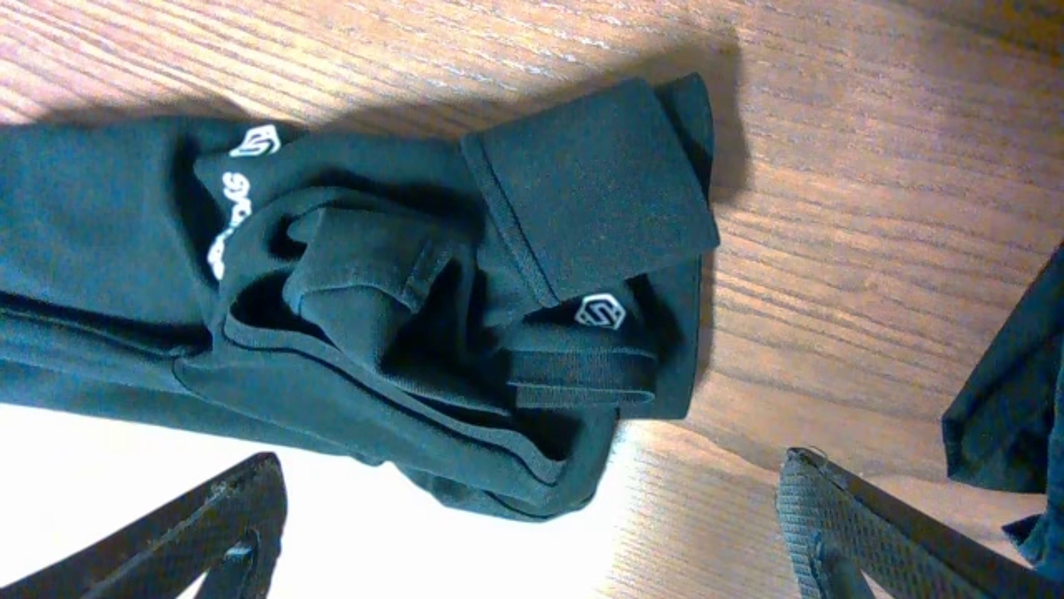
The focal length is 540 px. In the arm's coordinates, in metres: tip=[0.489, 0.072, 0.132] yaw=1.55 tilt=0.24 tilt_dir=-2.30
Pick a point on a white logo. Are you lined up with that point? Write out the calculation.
White logo: at (600, 313)
Spot straight below the gripper: (586, 306)
Offset right in the image ≈ 0.006 m
Offset up in the image ≈ -0.002 m
Image right, in the arm's axes = (cos(yaw), sin(yaw)) = (cos(1.55), sin(1.55)) = (0.021, 1.000)
Image up, in the arm's axes = (-sin(yaw), cos(yaw)) = (-1.000, 0.021)
Move = offset right × image right + offset up × image up = 0.006 × (0.021, 1.000) + (-0.002) × (-1.000, 0.021) = (0.002, 0.006) m
Target = tip + move = (0.489, 0.072) + (0.002, 0.006) = (0.491, 0.078) m
Length of the move = √(0.002² + 0.006²) = 0.006 m
Lined up (within 0.02 m)? 0.006 < 0.02, so yes
